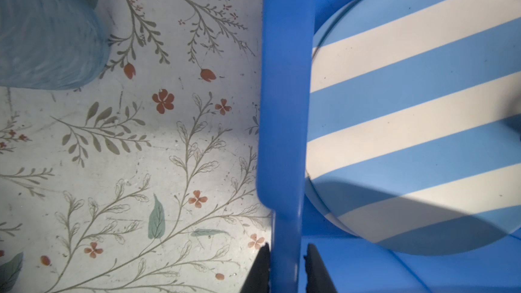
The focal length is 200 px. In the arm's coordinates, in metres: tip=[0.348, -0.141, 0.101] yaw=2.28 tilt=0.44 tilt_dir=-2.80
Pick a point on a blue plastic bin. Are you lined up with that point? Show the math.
Blue plastic bin: at (512, 280)
Going straight down, the gripper lands at: (285, 258)
Error right in the picture ≈ 0.170 m
Error up in the picture ≈ -0.047 m
Picture right, in the arm's axes = (cos(yaw), sin(yaw)) = (cos(2.28), sin(2.28)) = (-0.651, 0.759)
Picture up, in the arm's axes = (-sin(yaw), cos(yaw)) = (-0.759, -0.651)
Move = error right · picture right + error up · picture up = 0.170 · (-0.651, 0.759) + (-0.047) · (-0.759, -0.651) = (-0.075, 0.160) m
New position = tip + move = (0.348, -0.141) + (-0.075, 0.160) = (0.273, 0.019) m
Distance to move = √((-0.075)² + 0.160²) = 0.177 m
Lined up (within 0.02 m)? 0.177 ≥ 0.02, so no
